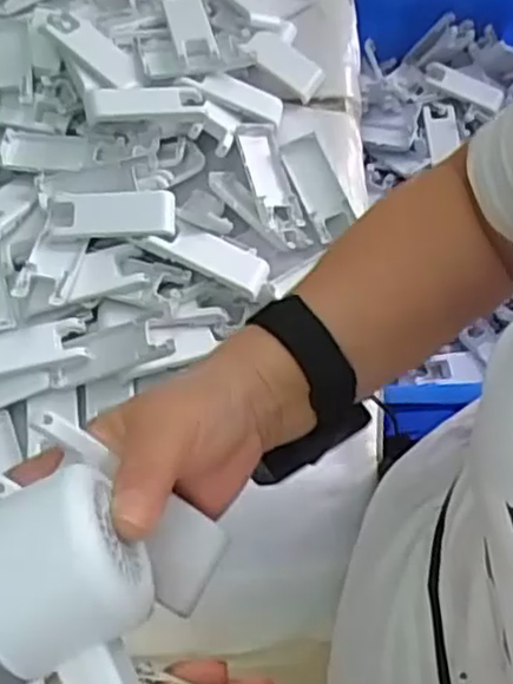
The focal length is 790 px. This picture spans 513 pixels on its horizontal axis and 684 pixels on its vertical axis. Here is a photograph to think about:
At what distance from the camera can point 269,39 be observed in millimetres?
726

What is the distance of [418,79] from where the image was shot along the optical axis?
928mm

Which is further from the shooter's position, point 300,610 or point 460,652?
point 300,610

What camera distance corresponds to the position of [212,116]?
68.6cm

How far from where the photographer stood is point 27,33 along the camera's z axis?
69.4 centimetres

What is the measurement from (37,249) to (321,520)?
11.91 inches

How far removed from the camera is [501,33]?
0.909m

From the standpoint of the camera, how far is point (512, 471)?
0.867 feet

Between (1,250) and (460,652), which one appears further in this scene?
(1,250)

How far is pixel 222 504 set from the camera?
36.2 cm

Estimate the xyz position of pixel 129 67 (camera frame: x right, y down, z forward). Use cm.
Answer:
(-11.1, -24.0, 68.4)

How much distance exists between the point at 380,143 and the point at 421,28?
0.156 meters

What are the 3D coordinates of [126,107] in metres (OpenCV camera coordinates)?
(-0.108, -0.194, 0.651)

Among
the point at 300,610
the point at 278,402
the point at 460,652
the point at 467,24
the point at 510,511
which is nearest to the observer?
the point at 510,511

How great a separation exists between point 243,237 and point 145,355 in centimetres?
14.5

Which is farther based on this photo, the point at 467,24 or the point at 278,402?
the point at 467,24

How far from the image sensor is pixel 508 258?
1.390 feet

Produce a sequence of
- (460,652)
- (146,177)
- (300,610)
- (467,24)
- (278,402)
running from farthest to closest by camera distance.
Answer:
(467,24), (146,177), (300,610), (278,402), (460,652)

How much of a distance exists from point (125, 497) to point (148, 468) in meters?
0.015

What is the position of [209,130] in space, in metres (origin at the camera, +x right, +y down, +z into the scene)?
(-0.042, -0.187, 0.691)

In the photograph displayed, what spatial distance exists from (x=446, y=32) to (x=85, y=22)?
1.450 feet

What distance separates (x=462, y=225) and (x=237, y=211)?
0.957 feet

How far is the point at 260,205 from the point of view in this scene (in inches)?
26.90
